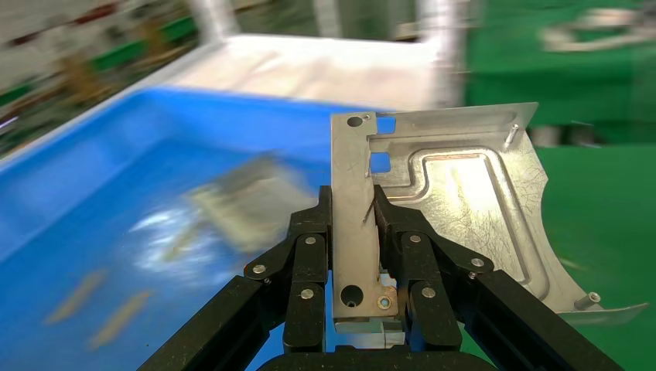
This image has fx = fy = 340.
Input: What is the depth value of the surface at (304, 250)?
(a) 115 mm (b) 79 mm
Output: (a) 115 mm
